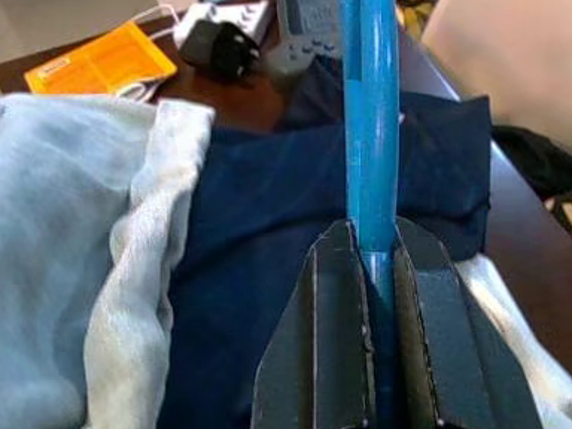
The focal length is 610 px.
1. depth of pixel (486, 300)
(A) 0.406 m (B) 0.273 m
B
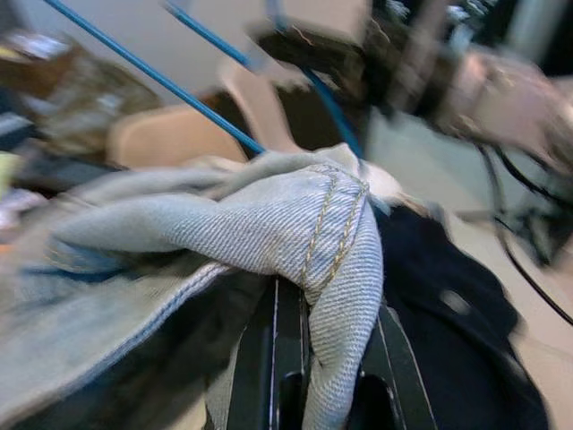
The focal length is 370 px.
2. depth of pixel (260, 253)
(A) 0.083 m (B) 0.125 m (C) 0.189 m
A
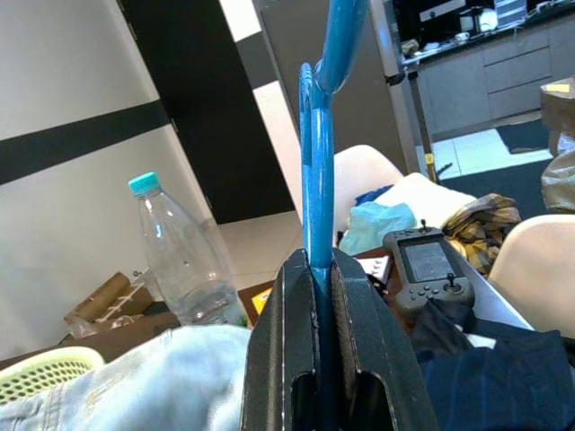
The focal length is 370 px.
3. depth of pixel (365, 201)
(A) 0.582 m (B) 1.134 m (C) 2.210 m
B
